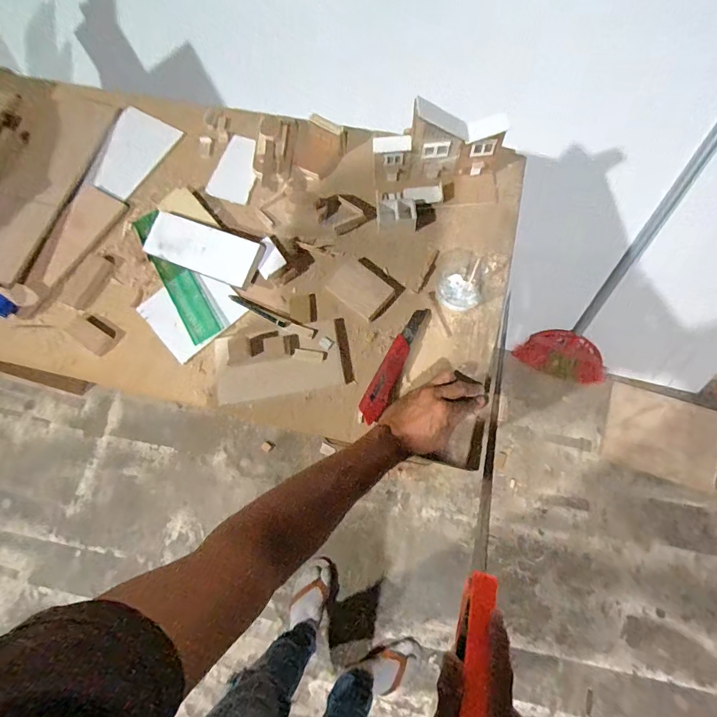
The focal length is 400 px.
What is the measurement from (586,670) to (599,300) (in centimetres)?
100.7

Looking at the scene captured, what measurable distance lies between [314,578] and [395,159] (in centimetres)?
109.5

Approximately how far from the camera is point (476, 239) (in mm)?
634

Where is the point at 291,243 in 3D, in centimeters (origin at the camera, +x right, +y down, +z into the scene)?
(-10.2, -17.7, 61.7)

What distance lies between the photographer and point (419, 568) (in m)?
1.180

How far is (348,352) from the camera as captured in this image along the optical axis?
0.580 m

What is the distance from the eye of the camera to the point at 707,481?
1.202 meters

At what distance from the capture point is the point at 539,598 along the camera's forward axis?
3.790ft

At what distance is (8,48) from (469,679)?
134.0cm

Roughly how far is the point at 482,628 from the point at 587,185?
40.02 inches

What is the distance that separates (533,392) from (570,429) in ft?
0.520

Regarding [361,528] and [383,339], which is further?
[361,528]

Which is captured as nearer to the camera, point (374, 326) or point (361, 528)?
point (374, 326)

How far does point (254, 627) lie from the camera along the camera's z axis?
1.134 meters

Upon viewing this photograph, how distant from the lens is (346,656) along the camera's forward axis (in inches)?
44.32

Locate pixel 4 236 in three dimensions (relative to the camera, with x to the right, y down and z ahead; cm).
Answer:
(-49.7, -17.2, 56.4)

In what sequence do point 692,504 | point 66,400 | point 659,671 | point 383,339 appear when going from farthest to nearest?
point 66,400 > point 692,504 > point 659,671 > point 383,339

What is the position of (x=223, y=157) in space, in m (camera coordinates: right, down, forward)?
(-0.222, -0.330, 0.660)

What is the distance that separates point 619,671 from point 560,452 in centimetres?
58.0

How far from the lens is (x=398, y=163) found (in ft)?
2.028

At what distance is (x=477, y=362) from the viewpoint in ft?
1.886

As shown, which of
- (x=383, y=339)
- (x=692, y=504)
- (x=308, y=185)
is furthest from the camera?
(x=692, y=504)

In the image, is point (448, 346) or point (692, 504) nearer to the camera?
point (448, 346)
